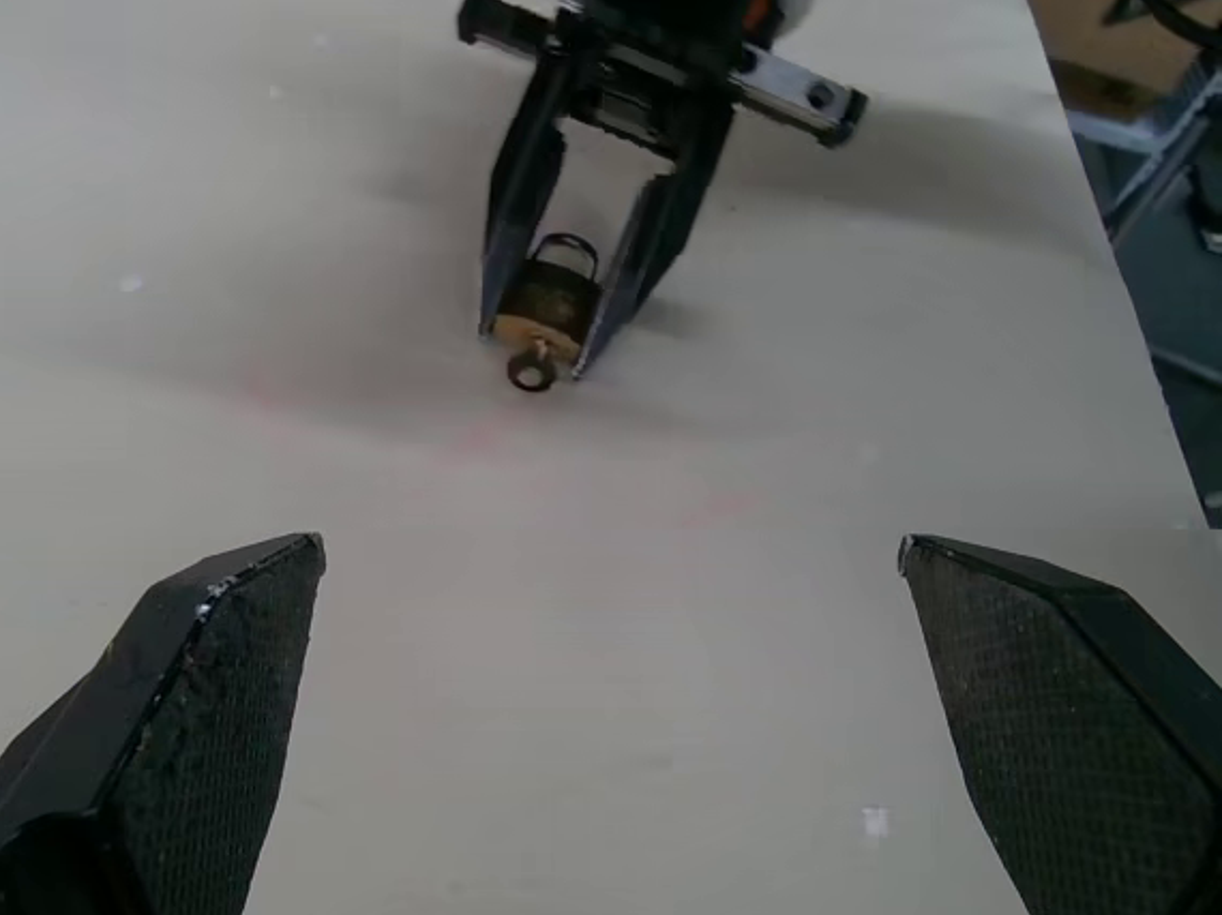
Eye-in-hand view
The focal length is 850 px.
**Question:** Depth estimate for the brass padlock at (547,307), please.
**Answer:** That's 20.2 cm.

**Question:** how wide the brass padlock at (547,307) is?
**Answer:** 2.1 cm

